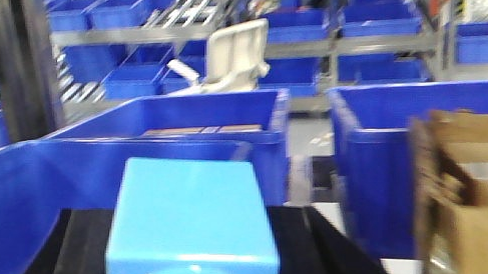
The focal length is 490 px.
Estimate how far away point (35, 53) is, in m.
0.90
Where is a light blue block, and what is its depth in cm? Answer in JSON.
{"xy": [192, 256], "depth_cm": 8.6}
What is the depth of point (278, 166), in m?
0.64
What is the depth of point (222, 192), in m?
0.11
